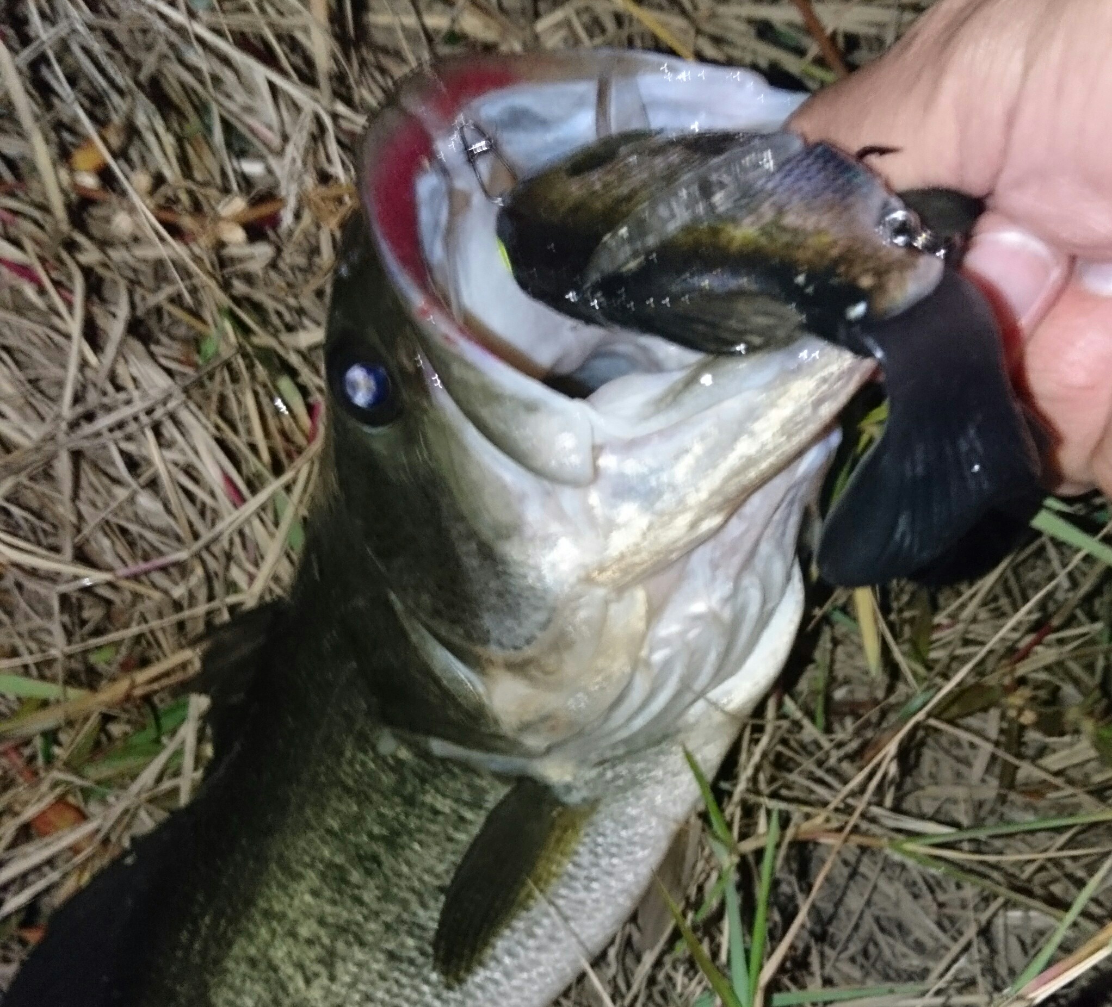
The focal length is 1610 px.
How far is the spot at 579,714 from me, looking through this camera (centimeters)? 32.9 centimeters
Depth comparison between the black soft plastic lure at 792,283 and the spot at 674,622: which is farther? the spot at 674,622
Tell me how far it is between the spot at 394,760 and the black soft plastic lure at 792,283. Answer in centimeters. 15.9 centimeters
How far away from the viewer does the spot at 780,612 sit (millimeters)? 356 millimeters
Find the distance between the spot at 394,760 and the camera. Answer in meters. 0.357 meters
